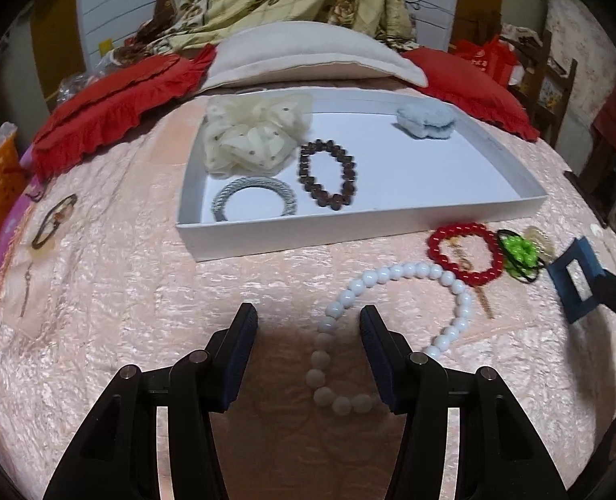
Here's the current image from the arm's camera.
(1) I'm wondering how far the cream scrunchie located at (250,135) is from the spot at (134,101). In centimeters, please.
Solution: I get 21.2 centimeters.
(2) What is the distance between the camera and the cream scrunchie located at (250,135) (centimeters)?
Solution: Close to 17.7 centimeters.
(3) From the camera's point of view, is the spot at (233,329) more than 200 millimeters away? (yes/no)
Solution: No
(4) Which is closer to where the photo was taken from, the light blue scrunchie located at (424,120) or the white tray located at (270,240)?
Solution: The white tray is in front.
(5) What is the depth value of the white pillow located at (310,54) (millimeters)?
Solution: It's about 302 millimeters away.
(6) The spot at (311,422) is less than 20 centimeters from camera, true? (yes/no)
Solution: Yes
